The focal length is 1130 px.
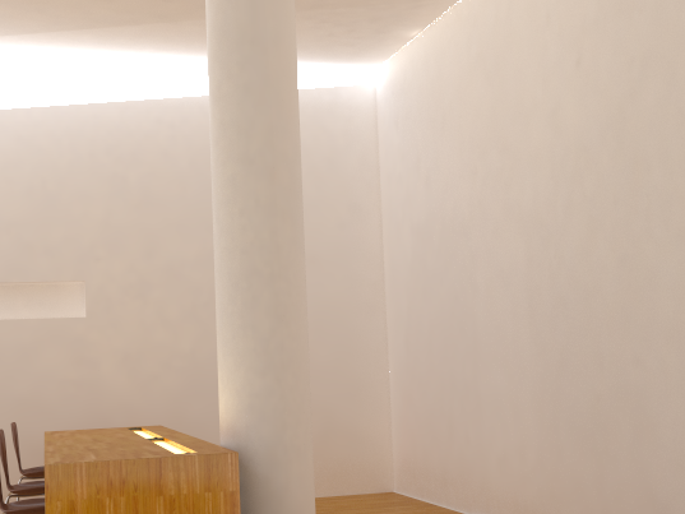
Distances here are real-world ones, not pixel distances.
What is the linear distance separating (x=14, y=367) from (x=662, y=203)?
4900 mm

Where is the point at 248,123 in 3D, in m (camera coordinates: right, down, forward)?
(-0.43, -0.61, 5.19)

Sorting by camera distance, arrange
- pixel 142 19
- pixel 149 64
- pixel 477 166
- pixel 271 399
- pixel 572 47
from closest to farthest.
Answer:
pixel 271 399 → pixel 572 47 → pixel 477 166 → pixel 142 19 → pixel 149 64

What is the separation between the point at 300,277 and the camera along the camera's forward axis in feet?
17.2

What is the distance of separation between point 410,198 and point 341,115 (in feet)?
3.53

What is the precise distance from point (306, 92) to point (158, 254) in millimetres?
1683

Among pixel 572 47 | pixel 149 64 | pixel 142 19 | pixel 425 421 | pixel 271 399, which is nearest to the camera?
pixel 271 399

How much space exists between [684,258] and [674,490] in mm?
973

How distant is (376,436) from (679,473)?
4022 mm

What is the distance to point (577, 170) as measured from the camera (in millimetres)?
5512

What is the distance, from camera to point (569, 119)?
5.58 meters

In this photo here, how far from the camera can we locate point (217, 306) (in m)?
5.23

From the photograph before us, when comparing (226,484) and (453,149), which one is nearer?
(226,484)

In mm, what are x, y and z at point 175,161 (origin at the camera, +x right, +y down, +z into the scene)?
(-1228, -703, 8334)

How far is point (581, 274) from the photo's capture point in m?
5.49

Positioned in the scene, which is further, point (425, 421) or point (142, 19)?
point (425, 421)

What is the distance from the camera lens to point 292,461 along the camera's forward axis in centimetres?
507

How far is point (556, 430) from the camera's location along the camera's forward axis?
5.77 m

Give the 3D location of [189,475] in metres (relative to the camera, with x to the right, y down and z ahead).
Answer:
(-0.61, 0.87, 4.52)

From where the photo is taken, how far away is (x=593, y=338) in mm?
5367

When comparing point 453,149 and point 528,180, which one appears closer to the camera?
point 528,180

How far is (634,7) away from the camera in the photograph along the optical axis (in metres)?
4.96

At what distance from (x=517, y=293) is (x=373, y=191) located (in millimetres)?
2662
